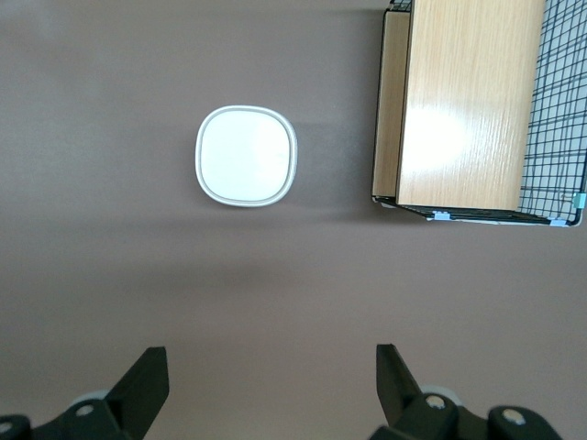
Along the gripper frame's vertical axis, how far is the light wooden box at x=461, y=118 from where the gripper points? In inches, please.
Up: 5.6 inches.

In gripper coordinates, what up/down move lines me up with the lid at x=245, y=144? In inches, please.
Up: 4.4 inches.

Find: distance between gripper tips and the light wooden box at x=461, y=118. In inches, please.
15.3 inches.

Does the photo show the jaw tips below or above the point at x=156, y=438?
Above.

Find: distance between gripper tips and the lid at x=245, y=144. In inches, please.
13.4 inches.

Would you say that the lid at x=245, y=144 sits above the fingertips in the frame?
Yes.

